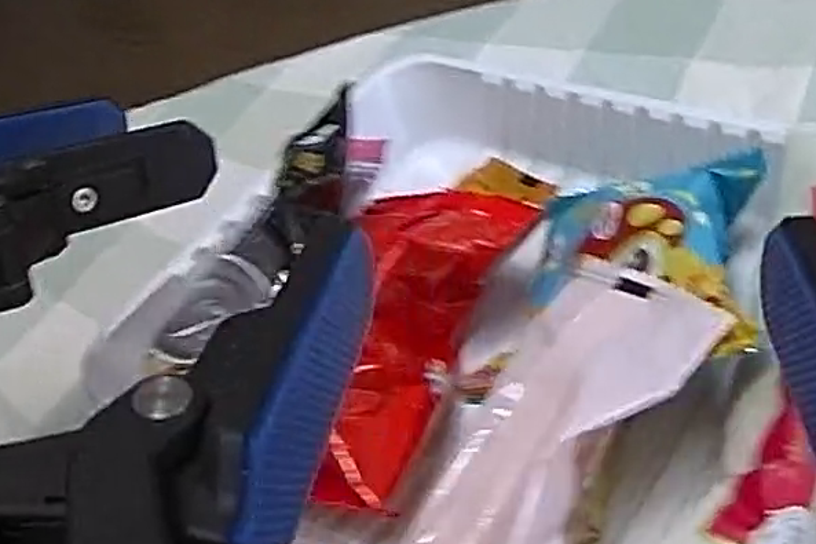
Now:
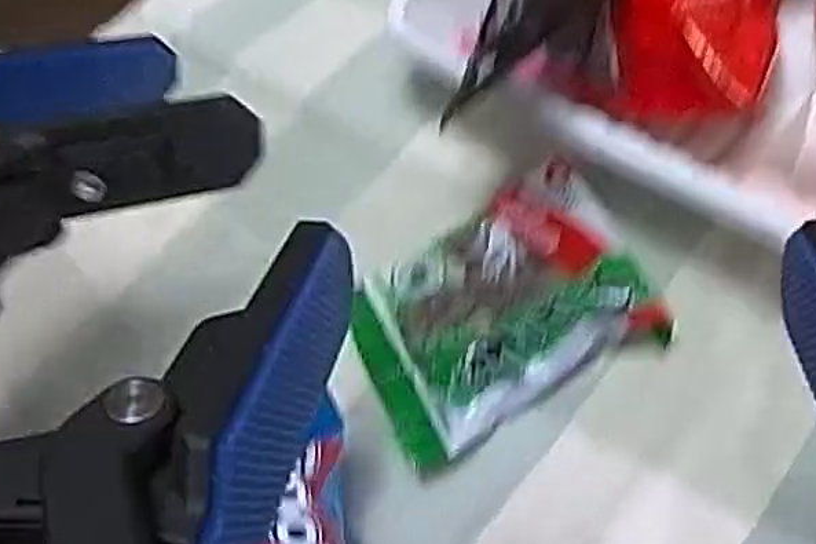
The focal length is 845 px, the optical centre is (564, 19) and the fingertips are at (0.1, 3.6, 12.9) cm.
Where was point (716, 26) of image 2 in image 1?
[353, 412]
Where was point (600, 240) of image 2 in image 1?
out of view
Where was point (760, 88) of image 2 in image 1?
[398, 482]
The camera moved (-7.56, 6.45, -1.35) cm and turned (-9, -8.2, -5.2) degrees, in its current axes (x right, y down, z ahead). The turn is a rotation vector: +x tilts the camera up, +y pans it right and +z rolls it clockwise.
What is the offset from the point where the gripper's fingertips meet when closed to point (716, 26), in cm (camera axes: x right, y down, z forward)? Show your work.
In image 1: (353, 412)
Lens distortion: too large to triangulate
Depth by eye ≈ 23.3 cm
Right of the camera = (x - centre x) × depth / focal length = (716 - 564) × 23.3 / 845 = 4.2 cm
Down from the camera = (y - centre y) × depth / focal length = (26 - 19) × 23.3 / 845 = 0.2 cm
Offset = (right, down, depth) - fingertips = (4.2, 0.2, 23.3) - (0.1, 3.6, 12.9) = (4.1, -3.4, 10.4) cm
Is that point where the fingertips would close? no
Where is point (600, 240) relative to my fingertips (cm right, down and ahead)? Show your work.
In image 1: out of view, so can't triangulate
Depth by eye ≈ 21.5 cm
Right of the camera = (x - centre x) × depth / focal length = (600 - 564) × 21.5 / 845 = 0.9 cm
Down from the camera = (y - centre y) × depth / focal length = (240 - 19) × 21.5 / 845 = 5.6 cm
Offset = (right, down, depth) - fingertips = (0.9, 5.6, 21.5) - (0.1, 3.6, 12.9) = (0.8, 2.0, 8.6) cm
Is that point where the fingertips would close? no
